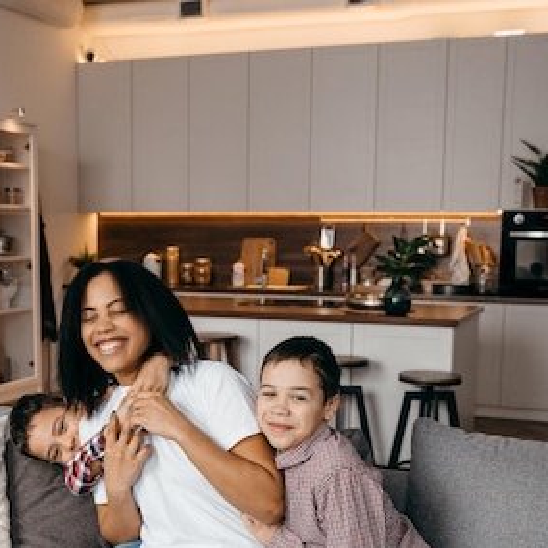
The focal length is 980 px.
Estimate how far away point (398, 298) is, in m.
5.031
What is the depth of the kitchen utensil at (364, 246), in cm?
722.3
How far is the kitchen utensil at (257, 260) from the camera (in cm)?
785.2
